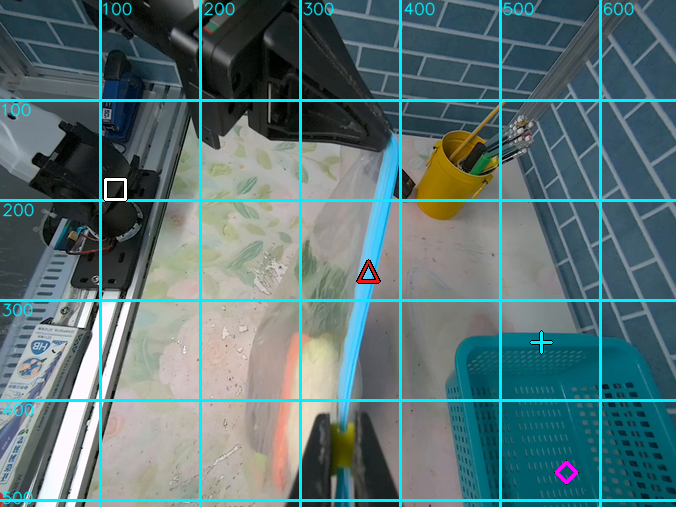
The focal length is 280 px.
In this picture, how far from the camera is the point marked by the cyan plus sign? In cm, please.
roughly 35.8 cm
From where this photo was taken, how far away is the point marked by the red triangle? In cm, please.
roughly 10.1 cm
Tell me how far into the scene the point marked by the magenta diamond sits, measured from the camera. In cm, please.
roughly 38.7 cm
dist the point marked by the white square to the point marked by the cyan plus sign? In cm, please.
roughly 55.7 cm
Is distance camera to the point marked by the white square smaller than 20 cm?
nope
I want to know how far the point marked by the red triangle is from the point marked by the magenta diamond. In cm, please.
roughly 50.6 cm
